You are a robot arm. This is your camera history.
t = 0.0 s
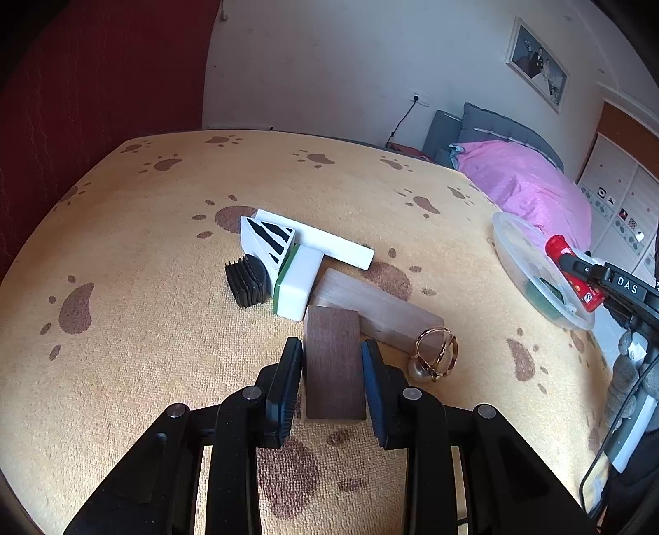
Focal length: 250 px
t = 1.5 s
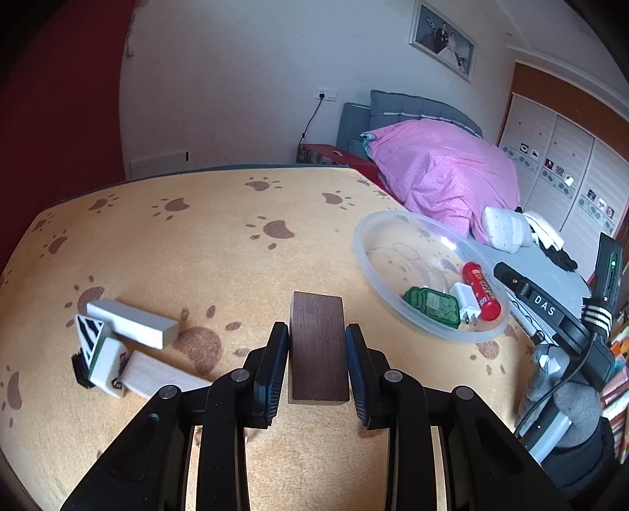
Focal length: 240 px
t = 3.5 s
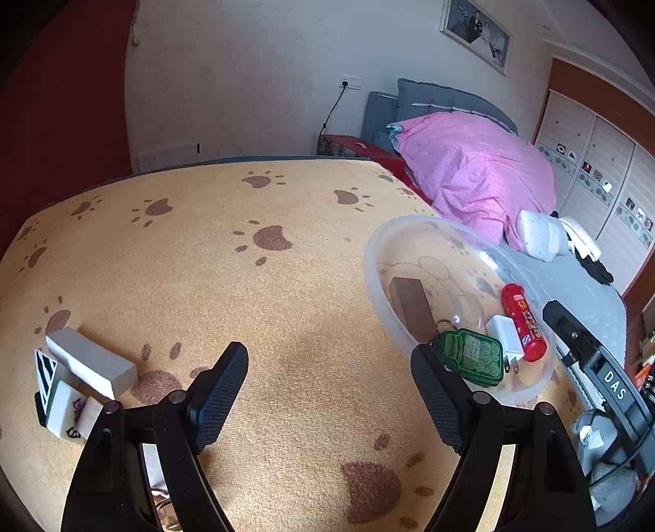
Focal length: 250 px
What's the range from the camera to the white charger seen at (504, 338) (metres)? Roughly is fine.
0.18 meters.
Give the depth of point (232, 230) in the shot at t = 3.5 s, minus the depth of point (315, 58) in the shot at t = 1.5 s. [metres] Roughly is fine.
-0.92 meters.
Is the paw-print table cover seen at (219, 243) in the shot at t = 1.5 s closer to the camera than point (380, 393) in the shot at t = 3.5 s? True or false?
False.
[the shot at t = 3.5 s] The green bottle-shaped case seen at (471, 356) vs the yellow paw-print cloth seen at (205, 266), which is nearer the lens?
The green bottle-shaped case.
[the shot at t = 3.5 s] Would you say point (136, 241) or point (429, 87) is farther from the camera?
Point (429, 87).
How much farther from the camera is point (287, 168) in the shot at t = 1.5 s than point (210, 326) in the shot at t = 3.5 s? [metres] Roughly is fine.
0.30 meters.
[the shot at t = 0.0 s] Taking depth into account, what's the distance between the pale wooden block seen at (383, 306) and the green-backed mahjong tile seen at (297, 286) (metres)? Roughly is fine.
0.06 meters.
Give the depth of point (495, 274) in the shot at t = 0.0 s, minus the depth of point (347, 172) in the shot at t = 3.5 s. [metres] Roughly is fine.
-0.16 meters.
